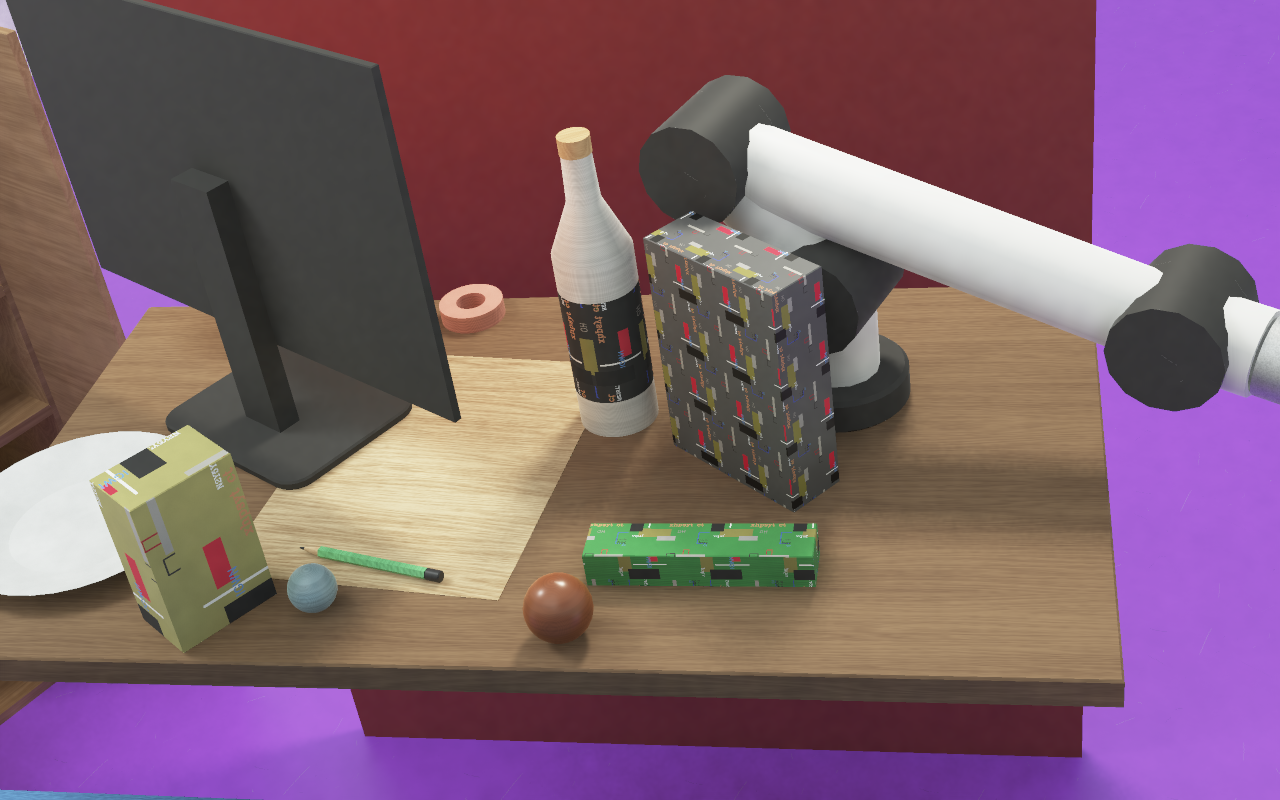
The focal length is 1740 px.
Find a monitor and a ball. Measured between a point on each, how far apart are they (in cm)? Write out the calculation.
Monitor: at (250, 219), depth ≈ 159.7 cm
Ball: at (558, 608), depth ≈ 139.8 cm
Offset across the image ≈ 44.2 cm
Depth offset = 159.7 − 139.8 = 19.9 cm
Distance = √(offset across the image² + depth offset²) = √(44.2² + 19.9²) = 48.5 cm
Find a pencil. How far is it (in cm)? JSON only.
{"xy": [377, 563], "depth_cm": 153.6}
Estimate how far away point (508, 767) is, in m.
2.572
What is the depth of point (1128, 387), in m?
1.463
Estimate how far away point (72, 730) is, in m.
2.761
